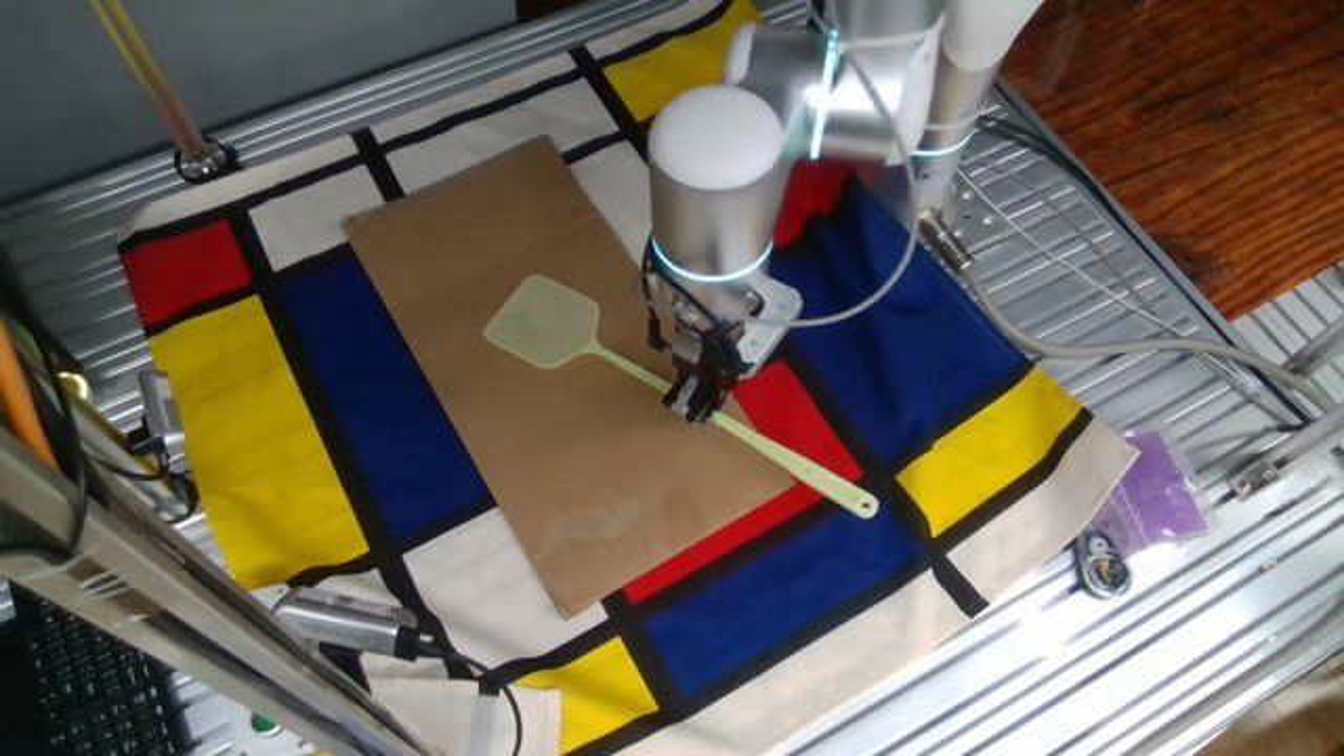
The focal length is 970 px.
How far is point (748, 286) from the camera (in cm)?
80.0
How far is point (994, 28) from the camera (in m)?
0.918
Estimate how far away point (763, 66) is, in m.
0.677
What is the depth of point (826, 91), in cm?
75.0
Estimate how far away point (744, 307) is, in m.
0.824
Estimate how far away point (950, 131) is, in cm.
105.0
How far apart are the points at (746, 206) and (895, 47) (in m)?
0.167
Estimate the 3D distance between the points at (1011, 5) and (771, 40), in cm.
28.7
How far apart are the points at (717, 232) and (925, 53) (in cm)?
20.8
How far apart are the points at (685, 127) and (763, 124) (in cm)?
5.2
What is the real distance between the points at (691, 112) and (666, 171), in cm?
5.0
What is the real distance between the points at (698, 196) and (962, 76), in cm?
43.4
